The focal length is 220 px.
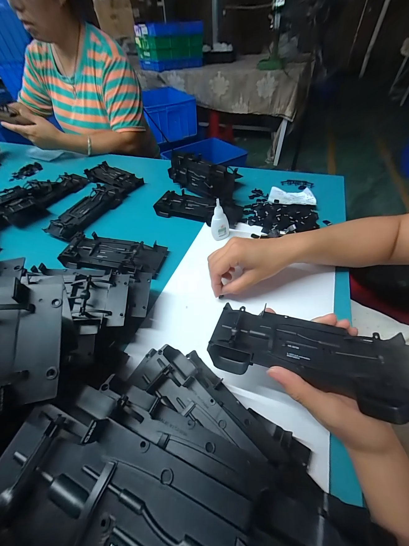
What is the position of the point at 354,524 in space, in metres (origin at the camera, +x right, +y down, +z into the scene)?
(0.082, 0.137, 0.119)

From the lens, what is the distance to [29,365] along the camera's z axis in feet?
0.429

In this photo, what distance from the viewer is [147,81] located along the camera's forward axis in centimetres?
215.7

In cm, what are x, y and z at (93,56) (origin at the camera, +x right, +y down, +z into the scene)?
(-35.0, -67.9, 68.3)

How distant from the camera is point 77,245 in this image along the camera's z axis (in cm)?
42.3

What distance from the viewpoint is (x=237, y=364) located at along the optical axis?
223mm

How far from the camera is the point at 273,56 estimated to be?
192.0 centimetres

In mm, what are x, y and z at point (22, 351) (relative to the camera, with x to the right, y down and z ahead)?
(-112, 48, 133)

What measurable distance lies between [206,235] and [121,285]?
0.216 metres

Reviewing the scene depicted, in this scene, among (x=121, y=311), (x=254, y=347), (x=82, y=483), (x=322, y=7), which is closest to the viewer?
(x=82, y=483)

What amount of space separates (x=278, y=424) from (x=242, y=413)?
0.165ft

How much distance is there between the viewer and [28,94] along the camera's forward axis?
812mm

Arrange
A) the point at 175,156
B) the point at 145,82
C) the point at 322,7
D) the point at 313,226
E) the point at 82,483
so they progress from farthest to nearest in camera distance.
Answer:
1. the point at 145,82
2. the point at 322,7
3. the point at 175,156
4. the point at 313,226
5. the point at 82,483

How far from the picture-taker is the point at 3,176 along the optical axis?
700mm

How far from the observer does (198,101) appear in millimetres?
2297

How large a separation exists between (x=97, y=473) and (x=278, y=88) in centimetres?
247.5

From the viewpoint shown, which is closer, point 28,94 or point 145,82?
point 28,94

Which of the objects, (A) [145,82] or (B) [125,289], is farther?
(A) [145,82]

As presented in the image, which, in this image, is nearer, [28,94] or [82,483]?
[82,483]

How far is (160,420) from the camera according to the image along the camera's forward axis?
147mm

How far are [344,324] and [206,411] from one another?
163 mm

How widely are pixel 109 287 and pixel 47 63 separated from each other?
96.7 centimetres

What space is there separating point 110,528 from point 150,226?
0.571 meters
